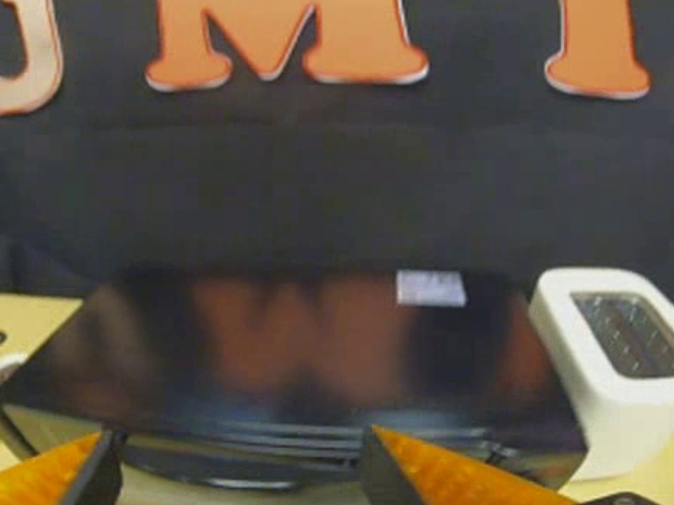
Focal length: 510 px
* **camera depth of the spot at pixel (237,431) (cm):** 25.8
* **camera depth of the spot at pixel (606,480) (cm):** 35.9
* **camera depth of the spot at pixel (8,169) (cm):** 75.8
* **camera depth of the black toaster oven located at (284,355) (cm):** 33.2
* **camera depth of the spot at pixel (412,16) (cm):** 57.4
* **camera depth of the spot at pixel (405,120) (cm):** 64.6
